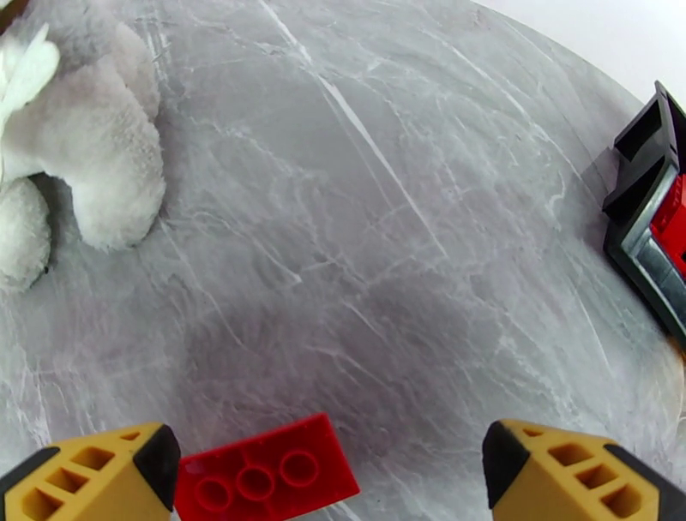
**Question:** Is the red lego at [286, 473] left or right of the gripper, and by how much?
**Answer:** Left: 1.7 centimetres.

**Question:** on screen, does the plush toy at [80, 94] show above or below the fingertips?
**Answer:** Above.

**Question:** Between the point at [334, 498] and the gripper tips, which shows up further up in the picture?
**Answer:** The gripper tips.

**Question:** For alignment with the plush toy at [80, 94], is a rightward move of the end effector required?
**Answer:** Nope.

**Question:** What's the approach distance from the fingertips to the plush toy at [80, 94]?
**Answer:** Roughly 5.4 centimetres.

